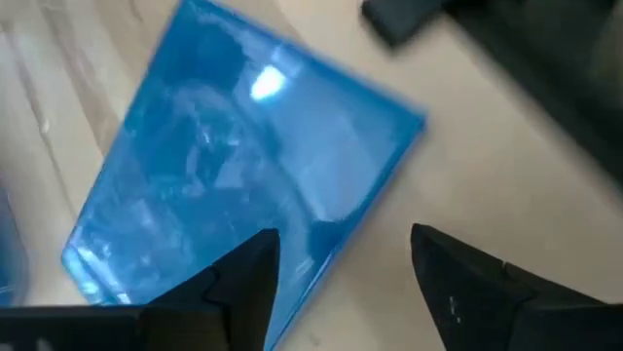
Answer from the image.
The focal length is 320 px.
how far is the blue case at pixel 260,145 off the gripper line vertically in the hand cam

21 mm up.

Ignoring left-right and up-down, how far ahead of the fingers along the gripper's pointing direction is the blue case at pixel 260,145?

40 mm.

Quick one: lateral offset from the jaws to the blue case at pixel 260,145?

34 mm to the left.

